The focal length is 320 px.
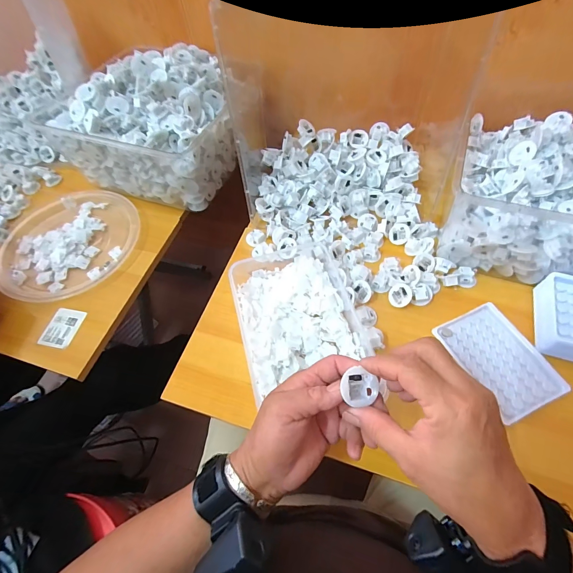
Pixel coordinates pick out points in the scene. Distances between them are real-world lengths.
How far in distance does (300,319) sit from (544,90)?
552 mm

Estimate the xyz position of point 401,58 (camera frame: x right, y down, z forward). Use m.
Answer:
(0.182, -0.360, 0.499)

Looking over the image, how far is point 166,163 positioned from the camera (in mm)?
485

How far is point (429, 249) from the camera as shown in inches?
18.52

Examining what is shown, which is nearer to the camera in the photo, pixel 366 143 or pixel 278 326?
pixel 278 326

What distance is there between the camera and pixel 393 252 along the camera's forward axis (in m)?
0.506

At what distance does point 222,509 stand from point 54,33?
75.5 centimetres

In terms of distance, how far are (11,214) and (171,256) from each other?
40.8cm

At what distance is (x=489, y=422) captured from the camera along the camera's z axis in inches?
8.02

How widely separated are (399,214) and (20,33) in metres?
0.908

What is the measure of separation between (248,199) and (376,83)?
28.1 cm

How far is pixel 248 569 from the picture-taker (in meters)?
0.211

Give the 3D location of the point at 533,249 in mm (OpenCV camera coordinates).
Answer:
(316, -48, 405)

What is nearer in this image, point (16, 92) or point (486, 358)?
point (486, 358)

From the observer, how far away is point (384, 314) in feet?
1.441

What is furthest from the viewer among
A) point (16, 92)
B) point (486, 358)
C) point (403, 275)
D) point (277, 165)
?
point (16, 92)

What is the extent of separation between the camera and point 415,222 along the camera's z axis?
49.4 centimetres

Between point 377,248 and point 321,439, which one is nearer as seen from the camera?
point 321,439

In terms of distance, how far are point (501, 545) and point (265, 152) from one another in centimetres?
54.3

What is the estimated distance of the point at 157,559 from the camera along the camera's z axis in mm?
251

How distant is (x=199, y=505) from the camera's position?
26.1cm

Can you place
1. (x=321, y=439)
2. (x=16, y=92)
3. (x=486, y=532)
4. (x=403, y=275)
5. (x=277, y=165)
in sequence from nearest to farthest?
(x=486, y=532) → (x=321, y=439) → (x=403, y=275) → (x=277, y=165) → (x=16, y=92)

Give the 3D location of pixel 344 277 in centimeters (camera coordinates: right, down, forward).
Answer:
(8.2, -1.2, 44.7)
